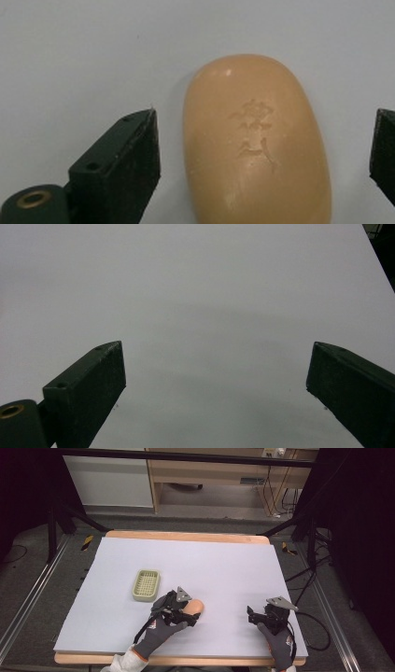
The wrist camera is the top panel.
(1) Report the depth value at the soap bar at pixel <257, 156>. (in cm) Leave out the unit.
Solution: 11.6
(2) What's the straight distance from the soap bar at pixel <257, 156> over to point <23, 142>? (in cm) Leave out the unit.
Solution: 11.0
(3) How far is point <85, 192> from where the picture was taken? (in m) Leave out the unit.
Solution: 0.069
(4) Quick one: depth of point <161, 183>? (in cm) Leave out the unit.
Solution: 13.9
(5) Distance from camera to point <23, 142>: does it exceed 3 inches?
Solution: Yep
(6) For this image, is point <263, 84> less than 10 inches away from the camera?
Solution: Yep
